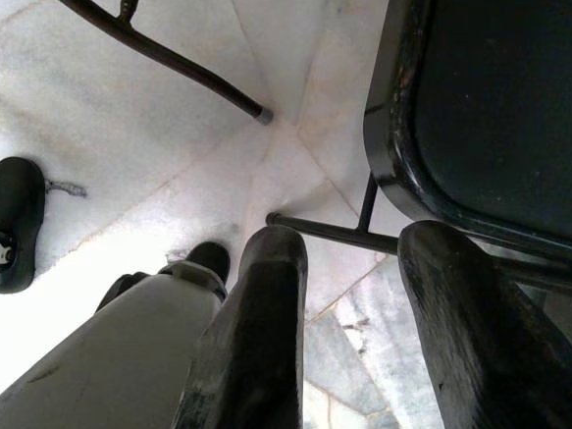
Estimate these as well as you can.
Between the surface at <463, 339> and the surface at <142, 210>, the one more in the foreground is the surface at <463, 339>.
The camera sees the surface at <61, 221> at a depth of 22.9 inches.
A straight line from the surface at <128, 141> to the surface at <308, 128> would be 10.6 inches long.
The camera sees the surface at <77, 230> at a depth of 23.1 inches.
